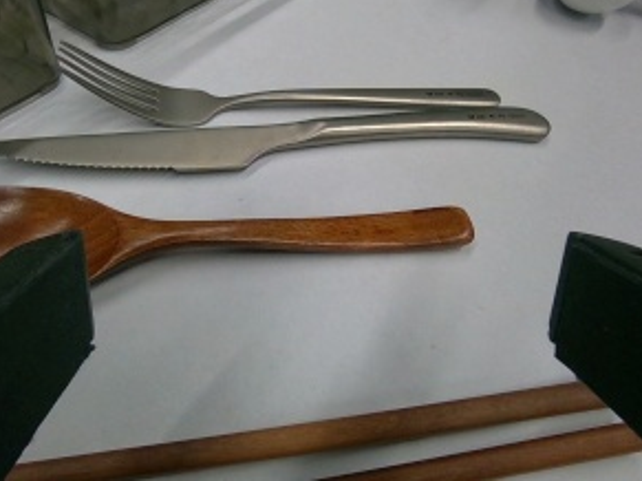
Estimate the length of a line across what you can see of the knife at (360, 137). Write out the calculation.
True span ~ 21.0 cm
Edge pixels: (30, 161), (548, 124)
Apparent span = sqrt((548 - 30)**2 + (161 - 124)**2) = 519 px
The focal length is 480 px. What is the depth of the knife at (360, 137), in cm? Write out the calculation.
Depth = focal length * true span / apparent span = 480 * 21.0 / 519 = 19.4 cm
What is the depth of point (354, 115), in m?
0.200
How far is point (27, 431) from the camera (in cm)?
6.7
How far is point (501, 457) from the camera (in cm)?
12.1
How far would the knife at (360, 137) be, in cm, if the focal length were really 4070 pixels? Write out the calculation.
Depth = focal length * true span / apparent span = 4070 * 21.0 / 519 = 164.7 cm
